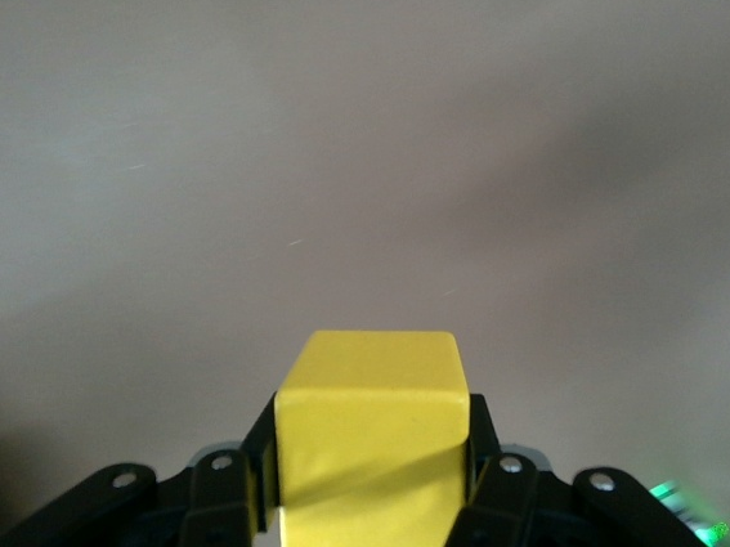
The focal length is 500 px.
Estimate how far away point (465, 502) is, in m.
0.133
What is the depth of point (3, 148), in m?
0.397
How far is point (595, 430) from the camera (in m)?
0.556
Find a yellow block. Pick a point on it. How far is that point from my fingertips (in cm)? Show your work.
Where the fingertips would meet: pixel (382, 421), depth: about 16.4 cm
Yellow block: pixel (370, 404), depth: about 12.8 cm
Forward = object depth - fingertip depth = 12.8 - 16.4 = -3.6 cm
Right of the fingertips: about -0.1 cm
Down from the fingertips: about -1.7 cm
Distance = sqrt(forward^2 + right^2 + down^2) = sqrt((-3.6)^2 + (-0.1)^2 + (-1.7)^2) = 4.0 cm
